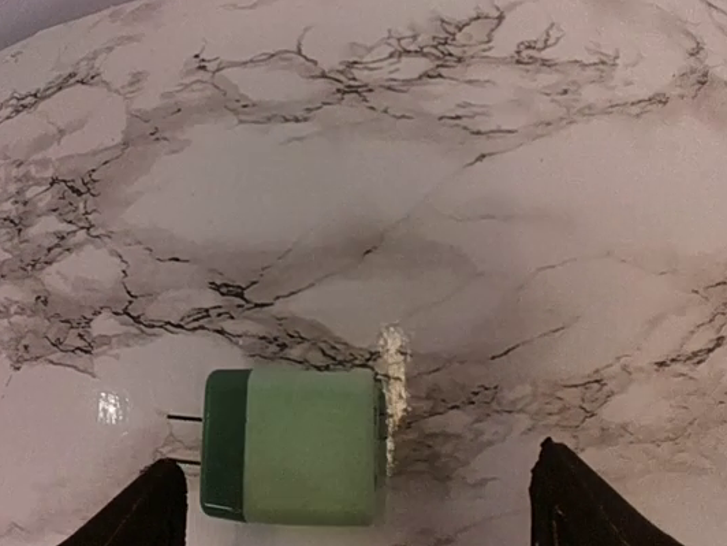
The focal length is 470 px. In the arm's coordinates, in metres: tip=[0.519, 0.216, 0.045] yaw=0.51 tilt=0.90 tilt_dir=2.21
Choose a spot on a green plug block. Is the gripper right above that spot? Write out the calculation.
Green plug block: at (293, 435)
Where the gripper would land: (359, 483)
Offset right in the image ~ -0.015 m
Offset up in the image ~ 0.012 m
Image right, in the arm's axes = (cos(yaw), sin(yaw)) = (cos(0.51), sin(0.51)) = (0.873, 0.488)
Image up, in the arm's axes = (-sin(yaw), cos(yaw)) = (-0.488, 0.873)
Move = offset right * image right + offset up * image up = -0.015 * (0.873, 0.488) + 0.012 * (-0.488, 0.873) = (-0.019, 0.003) m
Target = tip + move = (0.519, 0.216) + (-0.019, 0.003) = (0.500, 0.219) m
Length of the move = sqrt((-0.019)**2 + 0.003**2) = 0.019 m
Lined up (within 0.02 m)? 0.019 < 0.02, so yes
